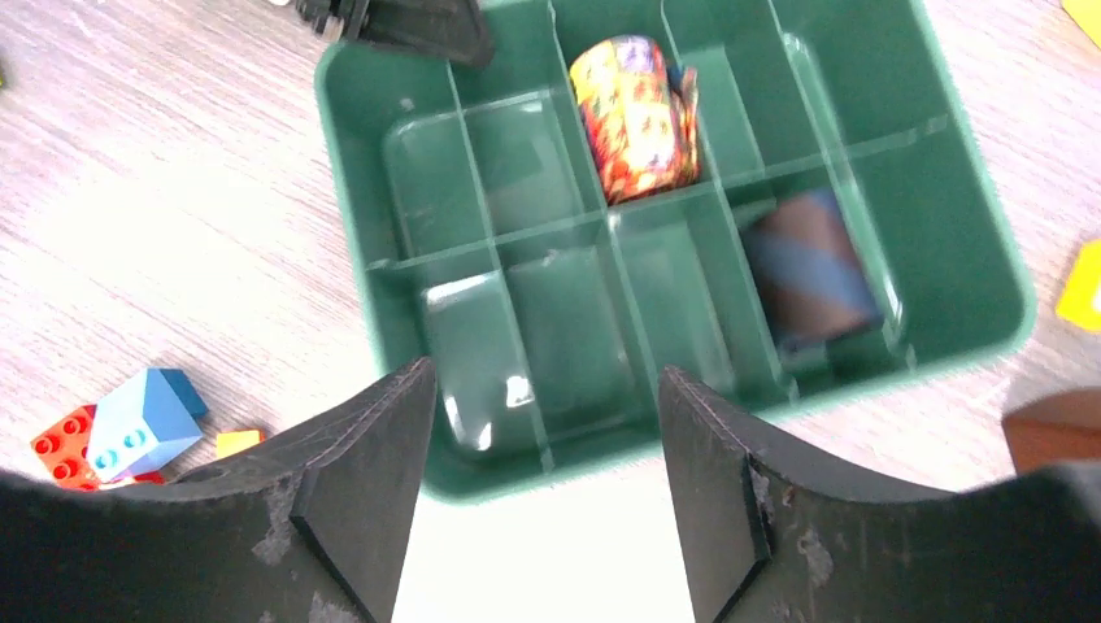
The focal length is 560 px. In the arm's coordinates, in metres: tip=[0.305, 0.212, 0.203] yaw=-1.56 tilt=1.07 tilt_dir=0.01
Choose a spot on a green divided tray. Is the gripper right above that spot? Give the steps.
Green divided tray: at (560, 295)
Spot straight below the gripper: (546, 401)
Offset right in the picture ≈ 0.007 m
Offset up in the picture ≈ 0.062 m
Picture right, in the arm's axes = (cos(yaw), sin(yaw)) = (cos(-1.56), sin(-1.56)) = (0.011, -1.000)
Picture up, in the arm's axes = (-sin(yaw), cos(yaw)) = (1.000, 0.011)
Move = offset right × picture right + offset up × picture up = 0.007 × (0.011, -1.000) + 0.062 × (1.000, 0.011) = (0.062, -0.006) m
New position = tip + move = (0.305, 0.212) + (0.062, -0.006) = (0.367, 0.206) m
Distance to move = √(0.062² + (-0.006)²) = 0.062 m
Lined up (within 0.02 m)? 0.062 ≥ 0.02, so no
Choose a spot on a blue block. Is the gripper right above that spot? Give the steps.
Blue block: at (143, 425)
Spot straight below the gripper: (546, 401)
Offset right in the picture ≈ -0.199 m
Offset up in the picture ≈ -0.015 m
Picture right, in the arm's axes = (cos(yaw), sin(yaw)) = (cos(-1.56), sin(-1.56)) = (0.011, -1.000)
Picture up, in the arm's axes = (-sin(yaw), cos(yaw)) = (1.000, 0.011)
Move = offset right × picture right + offset up × picture up = -0.199 × (0.011, -1.000) + (-0.015) × (1.000, 0.011) = (-0.017, 0.199) m
New position = tip + move = (0.305, 0.212) + (-0.017, 0.199) = (0.288, 0.411) m
Distance to move = √((-0.017)² + 0.199²) = 0.200 m
Lined up (within 0.02 m)? 0.200 ≥ 0.02, so no
